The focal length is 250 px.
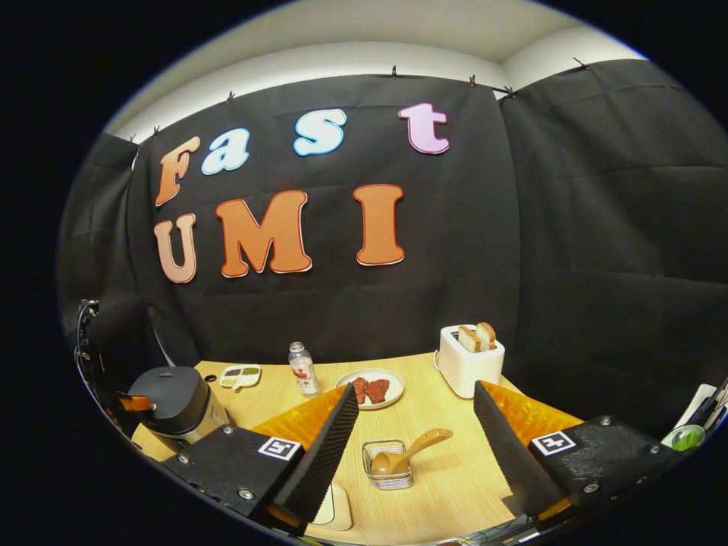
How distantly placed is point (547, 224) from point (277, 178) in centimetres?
96.1

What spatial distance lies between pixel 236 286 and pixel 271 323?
0.663 feet

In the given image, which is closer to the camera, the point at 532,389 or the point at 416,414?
the point at 416,414

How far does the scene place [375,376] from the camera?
68.1cm

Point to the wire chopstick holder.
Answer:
(387, 463)

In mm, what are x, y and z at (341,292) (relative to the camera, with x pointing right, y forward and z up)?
(-79, 846, -76)

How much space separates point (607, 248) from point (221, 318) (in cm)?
135.9

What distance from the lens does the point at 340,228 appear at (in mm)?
805

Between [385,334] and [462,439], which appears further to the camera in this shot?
[385,334]

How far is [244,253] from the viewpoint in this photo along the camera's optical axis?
0.80 metres

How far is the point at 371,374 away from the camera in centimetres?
69.5

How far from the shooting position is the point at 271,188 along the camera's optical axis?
2.496 feet

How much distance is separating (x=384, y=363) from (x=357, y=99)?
110.9 centimetres

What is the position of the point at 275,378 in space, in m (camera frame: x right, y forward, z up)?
(-0.321, 0.726, -0.400)

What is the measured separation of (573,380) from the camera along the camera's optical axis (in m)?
0.51

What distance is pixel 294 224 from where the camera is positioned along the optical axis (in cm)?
79.4

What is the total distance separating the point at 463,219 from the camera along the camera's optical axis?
0.80m

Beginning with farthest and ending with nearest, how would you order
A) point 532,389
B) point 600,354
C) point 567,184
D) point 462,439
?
point 532,389, point 567,184, point 600,354, point 462,439
